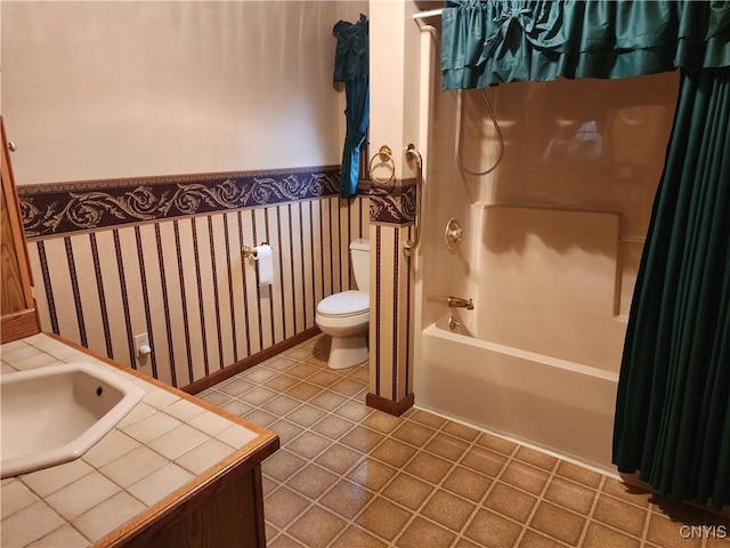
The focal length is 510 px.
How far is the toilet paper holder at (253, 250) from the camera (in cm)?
297.7
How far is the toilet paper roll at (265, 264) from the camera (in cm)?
302.7
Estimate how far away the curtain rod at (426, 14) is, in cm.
218.3
